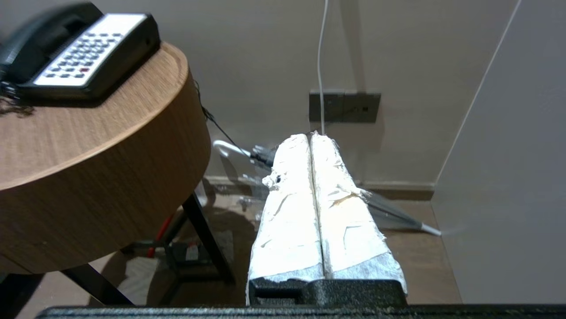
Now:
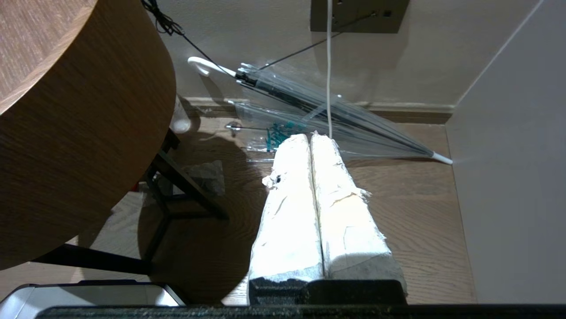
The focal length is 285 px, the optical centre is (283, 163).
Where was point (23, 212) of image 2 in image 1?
[110, 209]
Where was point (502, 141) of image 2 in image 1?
[472, 205]
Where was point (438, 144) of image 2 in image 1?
[426, 218]
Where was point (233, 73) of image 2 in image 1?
[249, 154]
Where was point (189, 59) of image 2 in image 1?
[215, 142]
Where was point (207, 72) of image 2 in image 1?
[226, 154]
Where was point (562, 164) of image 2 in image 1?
[514, 213]
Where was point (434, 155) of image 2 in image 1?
[423, 226]
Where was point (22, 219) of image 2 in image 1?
[107, 215]
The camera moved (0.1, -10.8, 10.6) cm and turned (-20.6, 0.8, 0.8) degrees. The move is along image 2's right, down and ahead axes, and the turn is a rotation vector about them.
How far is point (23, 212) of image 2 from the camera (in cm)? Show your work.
Match in image 1: (110, 209)
Lens distortion: small
Corrected for the turn = (110, 209) rotated by (20.6, -0.8, -0.8) degrees = (103, 108)
Shift in y = 108 - 212 = -104 px
Pixels from centre = 108 - 163 = -55 px
Depth = (focal length · move down - pixels from centre · move ahead) / shift = (285 · (-10.8) - (-55) · 10.6) / (-104) = (-3078 - (-583)) / (-104) = -2495 / (-104) = 24.0 cm
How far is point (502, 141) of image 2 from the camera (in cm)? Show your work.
Match in image 1: (472, 205)
Lens distortion: small
Corrected for the turn = (472, 205) rotated by (20.6, -0.8, -0.8) degrees = (469, 99)
Shift in y = 99 - 141 = -42 px
Pixels from centre = 99 - 163 = -64 px
Depth = (focal length · move down - pixels from centre · move ahead) / shift = (285 · (-10.8) - (-64) · 10.6) / (-42) = (-3078 - (-678.4)) / (-42) = -2399.6 / (-42) = 57.1 cm
